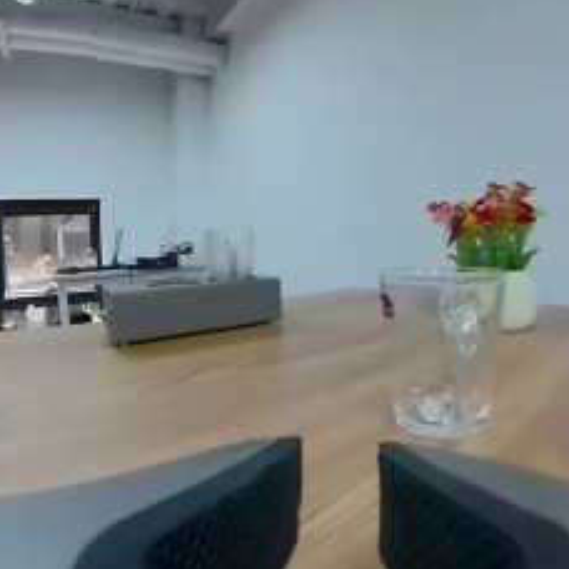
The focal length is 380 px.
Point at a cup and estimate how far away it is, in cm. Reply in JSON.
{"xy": [440, 310], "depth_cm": 19.9}
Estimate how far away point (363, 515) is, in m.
0.152
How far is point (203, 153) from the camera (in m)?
3.174
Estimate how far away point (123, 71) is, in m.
2.966
